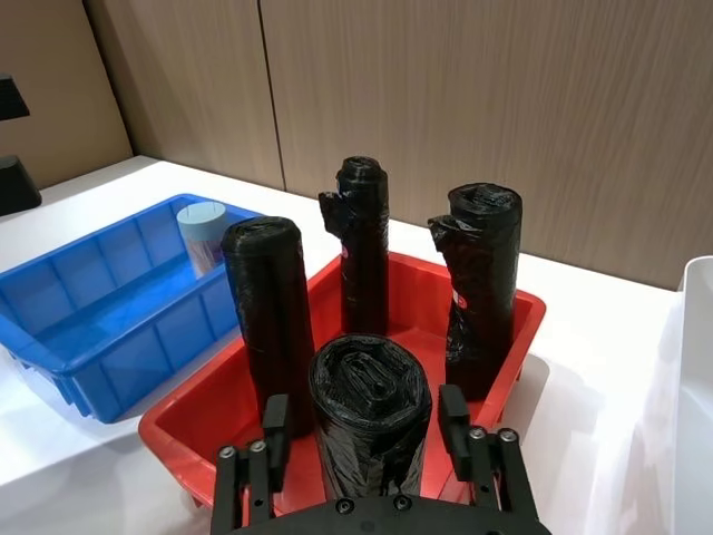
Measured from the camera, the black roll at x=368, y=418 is 14.1 cm away.
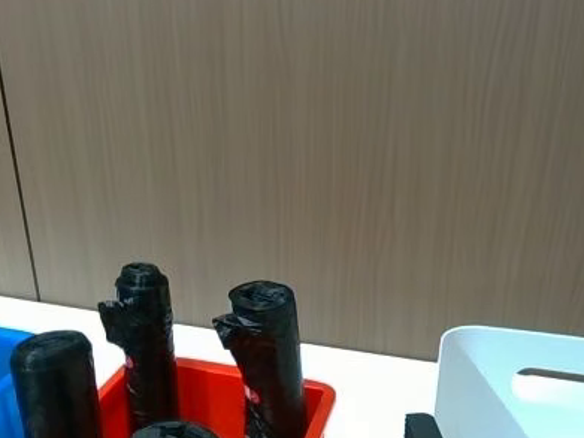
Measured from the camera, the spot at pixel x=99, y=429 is 34.2 cm away.
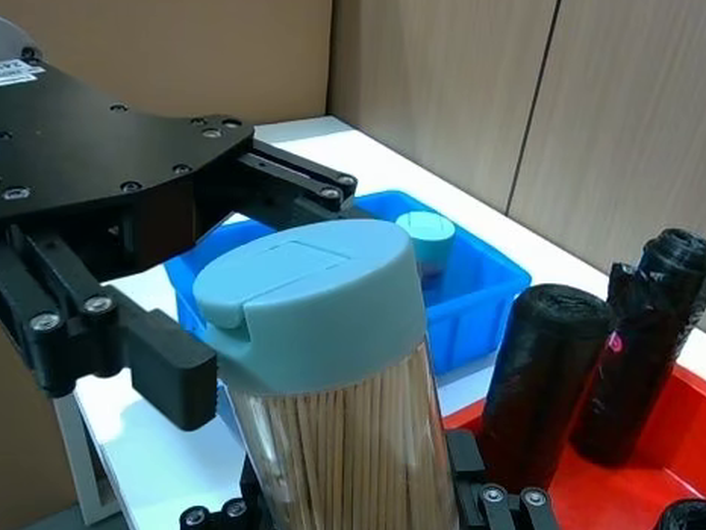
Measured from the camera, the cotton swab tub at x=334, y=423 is 11.1 cm away.
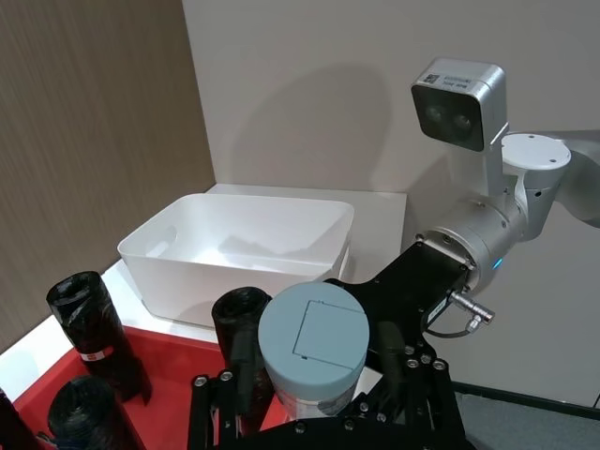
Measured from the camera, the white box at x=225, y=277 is 43.8 cm away.
